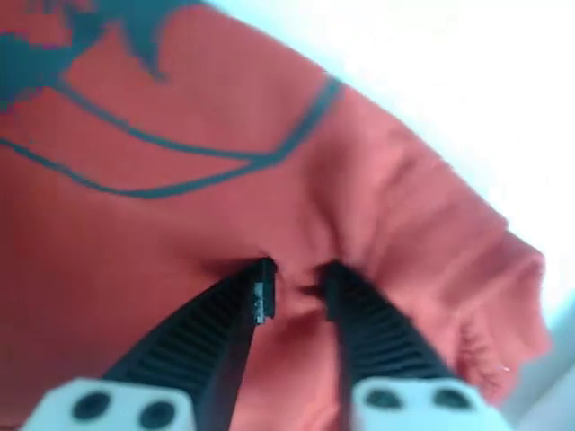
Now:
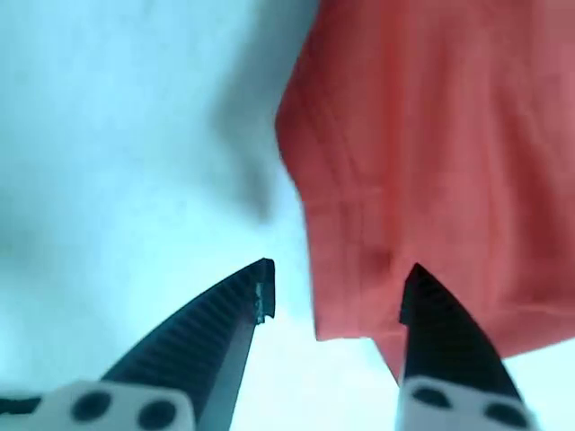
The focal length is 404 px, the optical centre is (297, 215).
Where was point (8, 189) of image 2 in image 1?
out of view
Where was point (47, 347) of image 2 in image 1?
out of view
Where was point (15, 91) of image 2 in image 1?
out of view
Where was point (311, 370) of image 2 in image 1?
out of view
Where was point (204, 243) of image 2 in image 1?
out of view
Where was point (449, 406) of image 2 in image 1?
on the gripper
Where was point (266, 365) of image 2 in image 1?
out of view
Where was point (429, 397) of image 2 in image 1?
on the gripper
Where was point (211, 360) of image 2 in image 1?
on the gripper
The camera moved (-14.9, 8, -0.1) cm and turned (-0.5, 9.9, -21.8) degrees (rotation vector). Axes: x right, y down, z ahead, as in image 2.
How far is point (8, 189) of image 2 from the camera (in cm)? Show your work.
In image 1: out of view, so can't triangulate
Estimated depth ~ 13.0 cm
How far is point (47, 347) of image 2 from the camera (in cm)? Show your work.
In image 1: out of view, so can't triangulate
Estimated depth ~ 15.1 cm
